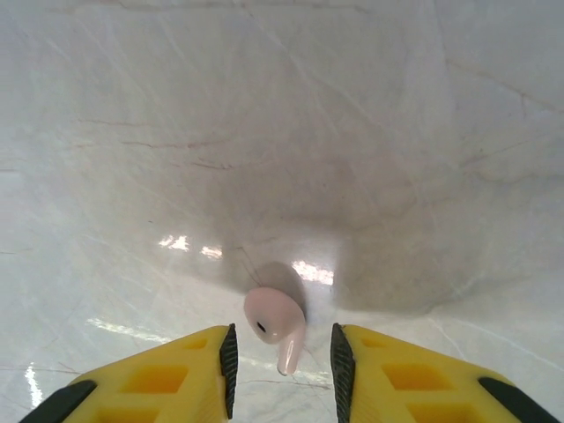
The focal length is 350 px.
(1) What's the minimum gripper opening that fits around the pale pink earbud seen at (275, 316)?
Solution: around 14 mm
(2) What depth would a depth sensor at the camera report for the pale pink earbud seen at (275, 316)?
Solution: around 96 mm
